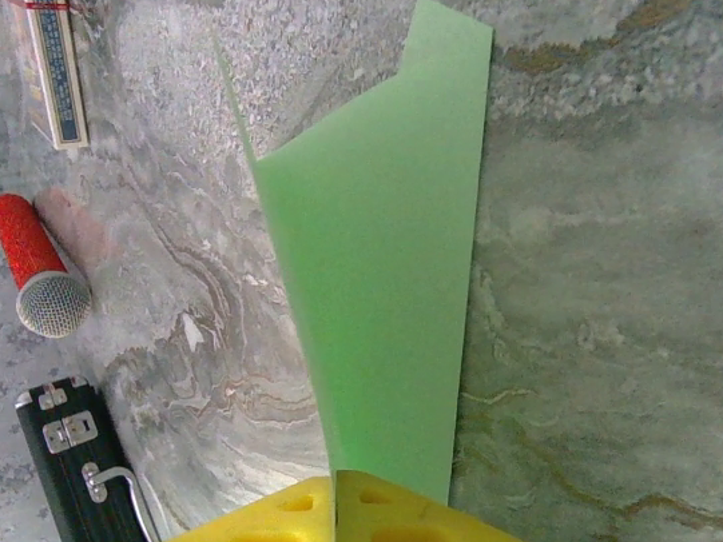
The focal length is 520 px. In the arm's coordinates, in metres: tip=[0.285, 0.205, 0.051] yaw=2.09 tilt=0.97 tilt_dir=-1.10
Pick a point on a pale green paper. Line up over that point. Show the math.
Pale green paper: at (382, 317)
Going straight down, the gripper lands at: (472, 428)
Offset right in the picture ~ -0.027 m
Offset up in the picture ~ 0.018 m
Picture right, in the arm's axes = (cos(yaw), sin(yaw)) = (cos(2.09), sin(2.09)) = (-0.496, 0.868)
Picture up, in the arm's axes = (-sin(yaw), cos(yaw)) = (-0.868, -0.496)
Move = offset right * picture right + offset up * picture up = -0.027 * (-0.496, 0.868) + 0.018 * (-0.868, -0.496) = (-0.002, -0.032) m
Goal = tip + move = (0.285, 0.205) + (-0.002, -0.032) = (0.283, 0.173) m
Distance to move = sqrt((-0.002)**2 + (-0.032)**2) = 0.032 m
Lined up to begin with (within 0.02 m)? 0.032 >= 0.02, so no
